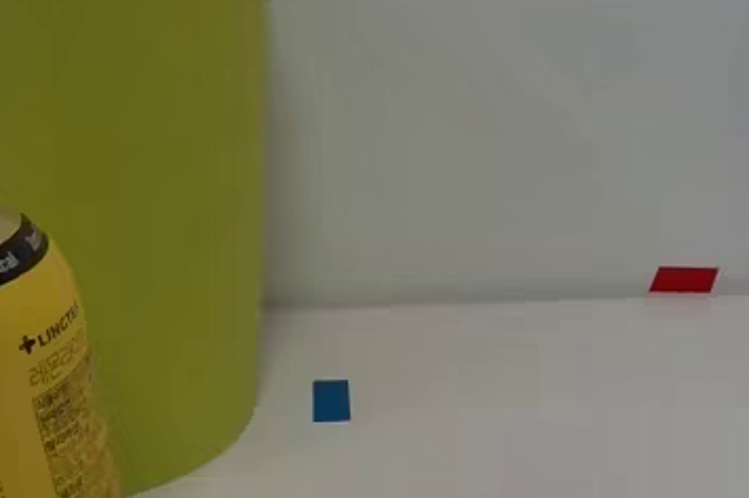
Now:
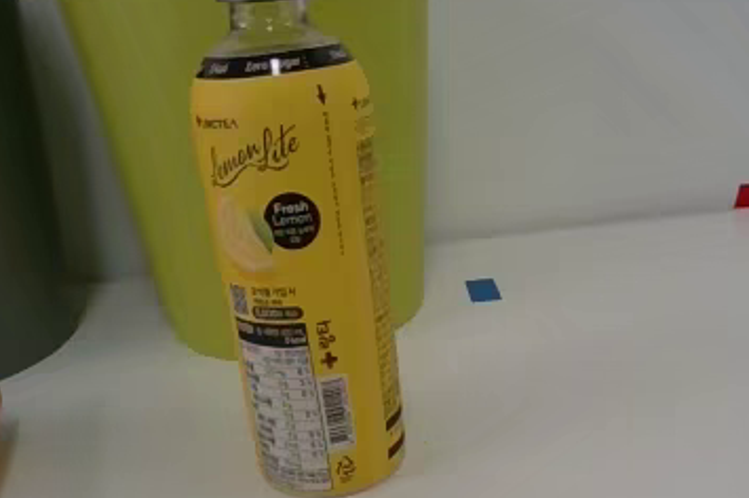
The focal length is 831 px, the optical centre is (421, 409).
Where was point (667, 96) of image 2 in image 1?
[584, 162]
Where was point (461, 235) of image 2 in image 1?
[324, 300]
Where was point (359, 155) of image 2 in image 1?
[41, 414]
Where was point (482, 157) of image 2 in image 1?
[353, 214]
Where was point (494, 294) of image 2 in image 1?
[343, 408]
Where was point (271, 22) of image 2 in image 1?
out of view
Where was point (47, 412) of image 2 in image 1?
out of view
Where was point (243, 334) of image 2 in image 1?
out of view
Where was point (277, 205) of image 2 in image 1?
out of view
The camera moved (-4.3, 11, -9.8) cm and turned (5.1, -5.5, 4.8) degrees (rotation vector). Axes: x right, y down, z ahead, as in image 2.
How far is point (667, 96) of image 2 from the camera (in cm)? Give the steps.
Match in image 1: (584, 162)
Lens distortion: small
Corrected for the turn = (584, 162) rotated by (-5.1, 5.5, -4.8) degrees = (645, 220)
Parallax in y = 220 - 96 = 124 px
Pixels from centre = 220 - 409 = -189 px
Depth = (focal length · move down - pixels from centre · move ahead) / parallax = (831 · 11 - (-189) · (-9.8)) / 124 = (9141 - 1852.2) / 124 = 7288.8 / 124 = 58.8 cm
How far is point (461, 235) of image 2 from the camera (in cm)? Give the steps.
Match in image 1: (324, 300)
Lens distortion: small
Corrected for the turn = (324, 300) rotated by (-5.1, 5.5, -4.8) degrees = (399, 380)
Parallax in y = 380 - 235 = 145 px
Pixels from centre = 380 - 409 = -29 px
Depth = (focal length · move down - pixels from centre · move ahead) / parallax = (831 · 11 - (-29) · (-9.8)) / 145 = (9141 - 284.2) / 145 = 8856.8 / 145 = 61.1 cm
